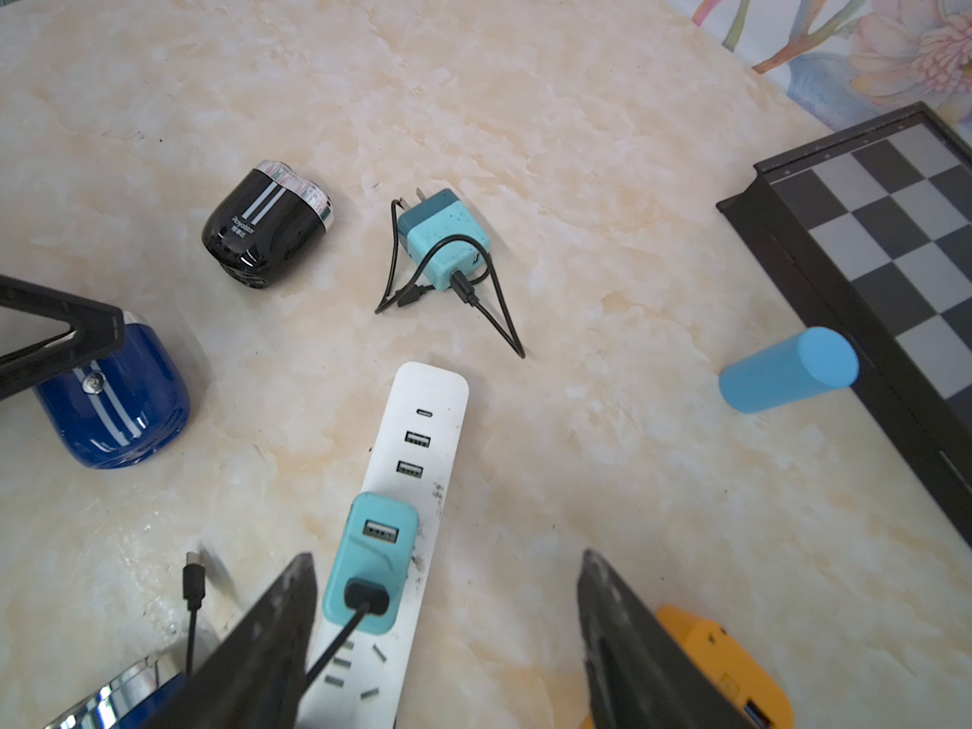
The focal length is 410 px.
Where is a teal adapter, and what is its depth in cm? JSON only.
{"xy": [373, 557], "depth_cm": 14.6}
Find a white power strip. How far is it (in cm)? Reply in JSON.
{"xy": [353, 697], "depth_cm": 18.4}
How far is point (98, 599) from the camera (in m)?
0.194
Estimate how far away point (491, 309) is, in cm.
26.1
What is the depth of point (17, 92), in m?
0.295
